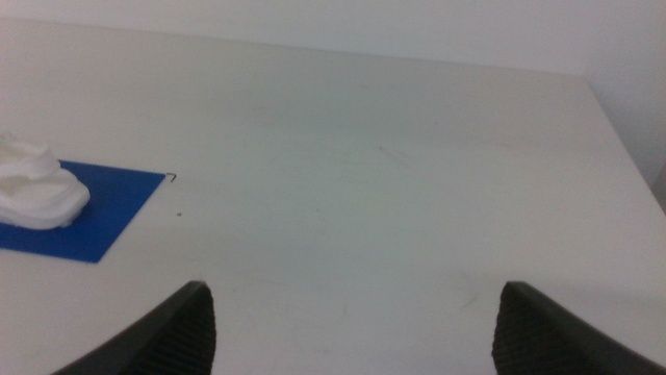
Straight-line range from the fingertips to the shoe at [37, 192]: 29cm.
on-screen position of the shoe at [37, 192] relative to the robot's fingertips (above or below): Above.
